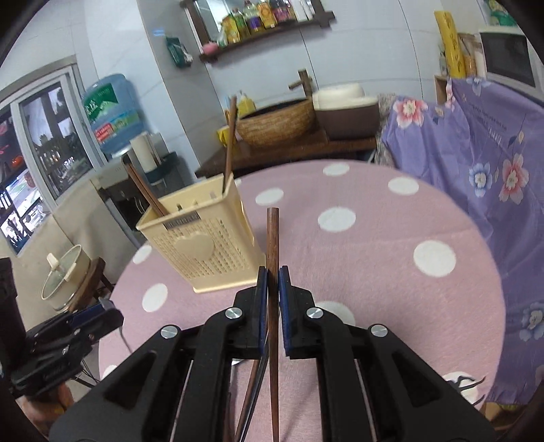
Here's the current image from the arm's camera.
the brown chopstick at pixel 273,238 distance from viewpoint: 122 mm
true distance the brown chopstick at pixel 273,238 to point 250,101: 1139 mm
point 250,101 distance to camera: 1035 mm
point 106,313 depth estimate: 121 mm
